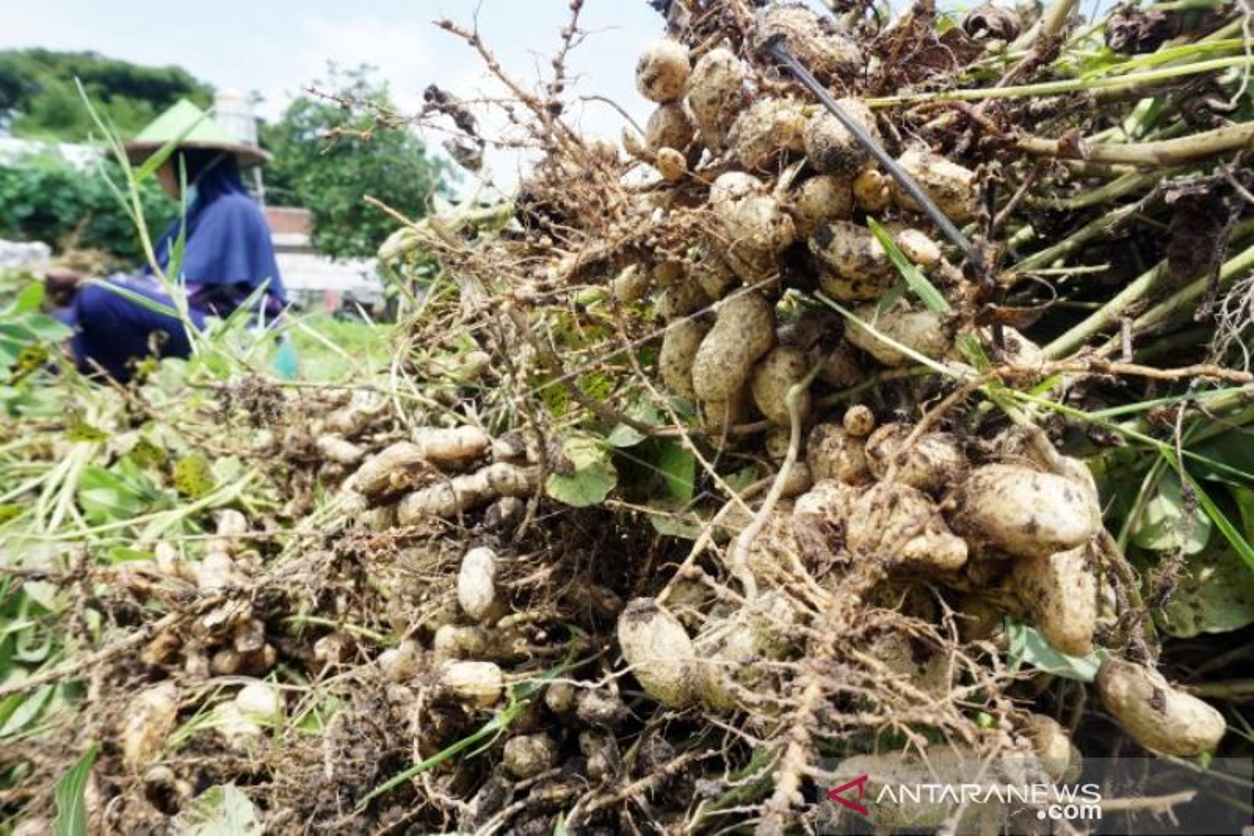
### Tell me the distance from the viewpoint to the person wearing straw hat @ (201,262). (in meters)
The person wearing straw hat @ (201,262) sits 3.01 meters from the camera.

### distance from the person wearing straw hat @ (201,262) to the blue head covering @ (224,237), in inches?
The direct distance between the person wearing straw hat @ (201,262) and the blue head covering @ (224,237) works out to 5 inches.

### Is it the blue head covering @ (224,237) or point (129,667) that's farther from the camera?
Out of the blue head covering @ (224,237) and point (129,667), the one further from the camera is the blue head covering @ (224,237).

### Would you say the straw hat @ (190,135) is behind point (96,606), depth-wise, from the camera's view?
Yes

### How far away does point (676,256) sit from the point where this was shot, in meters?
From the viewpoint of this photo, point (676,256) is 1.28 meters away.

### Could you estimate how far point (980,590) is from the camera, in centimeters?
Point (980,590) lies at roughly 116 centimeters from the camera.

